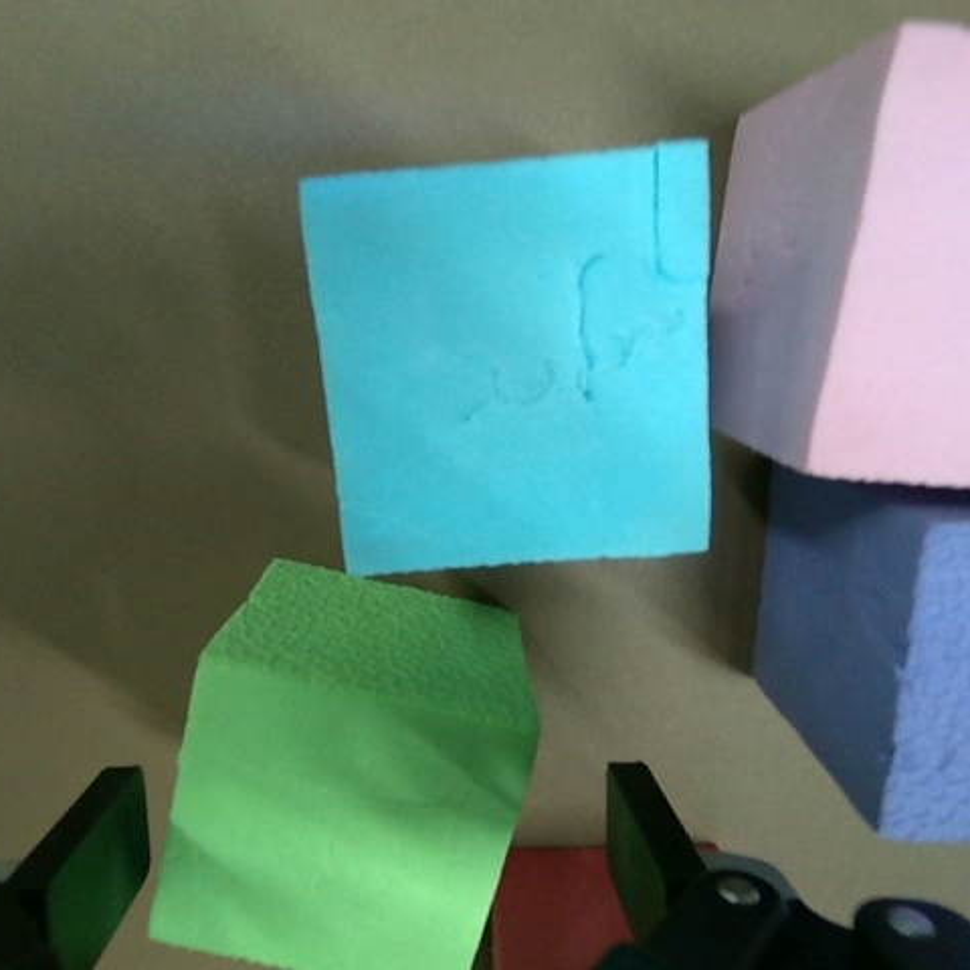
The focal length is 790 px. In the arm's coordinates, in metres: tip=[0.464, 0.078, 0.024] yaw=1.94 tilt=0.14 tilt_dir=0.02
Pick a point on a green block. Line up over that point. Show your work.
Green block: at (358, 746)
Going straight down, the gripper lands at: (377, 772)
Gap right in the image: about 0.002 m
Gap up in the image: about 0.026 m
Image right, in the arm's axes = (cos(yaw), sin(yaw)) = (cos(1.94), sin(1.94)) = (-0.361, 0.933)
Image up, in the arm's axes = (-sin(yaw), cos(yaw)) = (-0.933, -0.361)
Move = gap right * image right + gap up * image up = 0.002 * (-0.361, 0.933) + 0.026 * (-0.933, -0.361) = (-0.025, -0.008) m
Goal = tip + move = (0.464, 0.078) + (-0.025, -0.008) = (0.439, 0.070) m
Length of the move = sqrt((-0.025)^2 + (-0.008)^2) = 0.026 m
Already lined up (within 0.02 m)? 0.026 >= 0.02, so no
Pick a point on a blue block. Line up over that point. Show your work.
Blue block: at (512, 308)
Going straight down, the gripper lands at: (377, 772)
Gap right in the image: about 0.025 m
Gap up in the image: about 0.095 m
Image right, in the arm's axes = (cos(yaw), sin(yaw)) = (cos(1.94), sin(1.94)) = (-0.361, 0.933)
Image up, in the arm's axes = (-sin(yaw), cos(yaw)) = (-0.933, -0.361)
Move = gap right * image right + gap up * image up = 0.025 * (-0.361, 0.933) + 0.095 * (-0.933, -0.361) = (-0.098, -0.011) m
Goal = tip + move = (0.464, 0.078) + (-0.098, -0.011) = (0.366, 0.067) m
Length of the move = sqrt((-0.098)^2 + (-0.011)^2) = 0.099 m
Already lined up (within 0.02 m)? 0.099 >= 0.02, so no
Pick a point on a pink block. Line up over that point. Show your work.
Pink block: at (894, 277)
Going straight down, the gripper lands at: (377, 772)
Gap right in the image: about 0.080 m
Gap up in the image: about 0.099 m
Image right, in the arm's axes = (cos(yaw), sin(yaw)) = (cos(1.94), sin(1.94)) = (-0.361, 0.933)
Image up, in the arm's axes = (-sin(yaw), cos(yaw)) = (-0.933, -0.361)
Move = gap right * image right + gap up * image up = 0.080 * (-0.361, 0.933) + 0.099 * (-0.933, -0.361) = (-0.121, 0.039) m
Goal = tip + move = (0.464, 0.078) + (-0.121, 0.039) = (0.343, 0.117) m
Length of the move = sqrt((-0.121)^2 + 0.039^2) = 0.127 m
Already lined up (within 0.02 m)? 0.127 >= 0.02, so no
